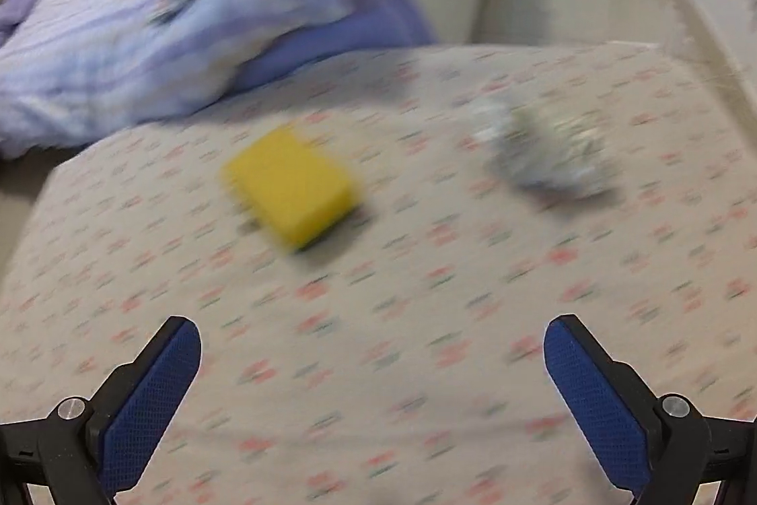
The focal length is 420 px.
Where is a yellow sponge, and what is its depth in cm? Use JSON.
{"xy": [294, 188], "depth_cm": 25.5}
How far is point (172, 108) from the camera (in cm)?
39.0
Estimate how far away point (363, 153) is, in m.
0.310
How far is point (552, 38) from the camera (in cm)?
93.4
